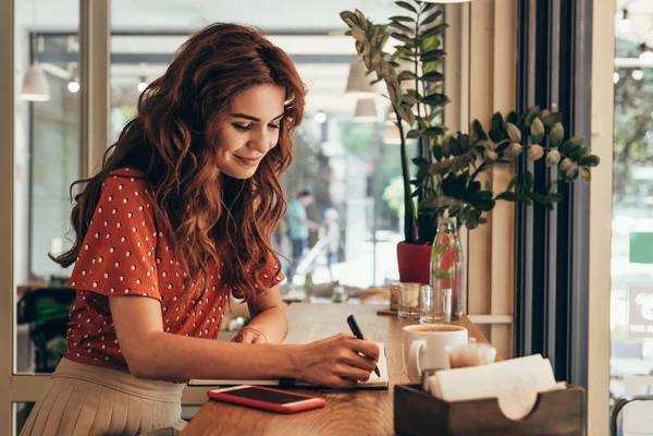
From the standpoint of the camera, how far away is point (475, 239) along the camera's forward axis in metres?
3.08

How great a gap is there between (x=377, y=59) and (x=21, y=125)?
171 cm

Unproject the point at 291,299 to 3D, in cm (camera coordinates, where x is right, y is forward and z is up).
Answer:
(-15, 338, -35)

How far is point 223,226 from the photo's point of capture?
5.42 feet

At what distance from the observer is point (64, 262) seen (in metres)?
1.61

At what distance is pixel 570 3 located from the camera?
2738 mm

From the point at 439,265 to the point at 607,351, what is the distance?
43.9 inches

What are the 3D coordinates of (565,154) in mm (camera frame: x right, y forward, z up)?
(813, 2652, 217)

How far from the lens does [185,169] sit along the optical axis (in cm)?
150

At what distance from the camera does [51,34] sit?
3352mm

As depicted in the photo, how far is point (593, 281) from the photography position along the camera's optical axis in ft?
9.37

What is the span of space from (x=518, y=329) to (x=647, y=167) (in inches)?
29.8

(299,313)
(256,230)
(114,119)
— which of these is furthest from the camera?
(114,119)

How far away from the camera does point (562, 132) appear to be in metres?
2.66

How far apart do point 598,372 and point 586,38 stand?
1.21 metres

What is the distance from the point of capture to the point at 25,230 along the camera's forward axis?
3.36 meters

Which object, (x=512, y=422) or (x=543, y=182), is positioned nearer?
(x=512, y=422)

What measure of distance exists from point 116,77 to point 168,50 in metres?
0.25

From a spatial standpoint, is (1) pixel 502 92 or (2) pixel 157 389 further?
(1) pixel 502 92

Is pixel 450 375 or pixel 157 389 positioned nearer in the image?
pixel 450 375

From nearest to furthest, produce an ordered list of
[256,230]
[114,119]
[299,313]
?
[256,230]
[299,313]
[114,119]

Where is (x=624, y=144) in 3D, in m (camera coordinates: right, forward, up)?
(1.09, 2.85, 0.27)

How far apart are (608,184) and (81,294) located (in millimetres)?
2047
